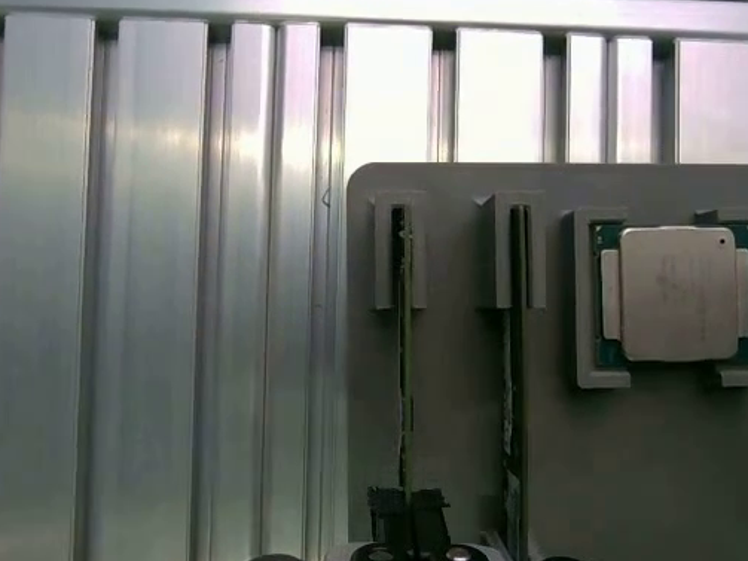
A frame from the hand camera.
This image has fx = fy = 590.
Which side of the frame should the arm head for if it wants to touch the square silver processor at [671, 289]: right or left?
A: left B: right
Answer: B
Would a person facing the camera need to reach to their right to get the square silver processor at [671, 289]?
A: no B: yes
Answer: A
